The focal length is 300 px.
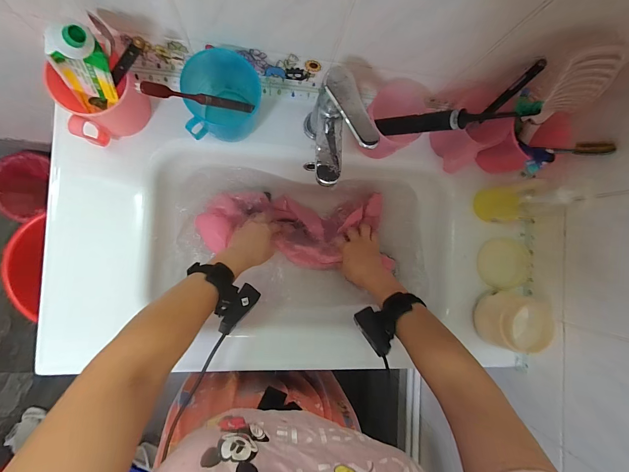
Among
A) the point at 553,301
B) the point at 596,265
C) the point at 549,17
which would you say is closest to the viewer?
the point at 549,17

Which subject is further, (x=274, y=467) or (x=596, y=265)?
(x=596, y=265)

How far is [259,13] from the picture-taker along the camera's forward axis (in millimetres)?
356

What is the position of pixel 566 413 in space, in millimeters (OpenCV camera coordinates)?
(395, 279, 476)

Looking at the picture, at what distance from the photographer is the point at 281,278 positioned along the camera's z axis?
573 mm

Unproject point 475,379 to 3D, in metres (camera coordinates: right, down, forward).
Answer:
(0.180, 0.161, 0.340)

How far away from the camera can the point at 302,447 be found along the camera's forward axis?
26.7cm

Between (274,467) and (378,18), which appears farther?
(378,18)

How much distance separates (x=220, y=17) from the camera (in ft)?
1.197

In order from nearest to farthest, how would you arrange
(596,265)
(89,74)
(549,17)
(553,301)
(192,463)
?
(192,463), (549,17), (89,74), (596,265), (553,301)

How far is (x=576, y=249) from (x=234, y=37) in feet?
1.927

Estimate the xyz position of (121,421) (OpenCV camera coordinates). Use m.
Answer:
(-0.155, 0.149, 0.244)

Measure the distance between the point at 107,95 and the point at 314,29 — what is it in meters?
0.285

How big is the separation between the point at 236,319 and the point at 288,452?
0.186 meters

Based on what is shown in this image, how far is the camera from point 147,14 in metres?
0.365

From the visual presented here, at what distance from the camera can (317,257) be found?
566 mm

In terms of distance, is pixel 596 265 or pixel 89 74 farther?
pixel 596 265

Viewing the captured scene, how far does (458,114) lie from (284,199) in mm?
334

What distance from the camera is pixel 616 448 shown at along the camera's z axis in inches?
16.28

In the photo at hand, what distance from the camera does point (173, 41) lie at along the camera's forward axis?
16.24 inches

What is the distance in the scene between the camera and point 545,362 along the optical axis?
51.0 cm

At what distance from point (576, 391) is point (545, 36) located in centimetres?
50.7

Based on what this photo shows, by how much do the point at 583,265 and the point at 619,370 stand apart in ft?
0.477
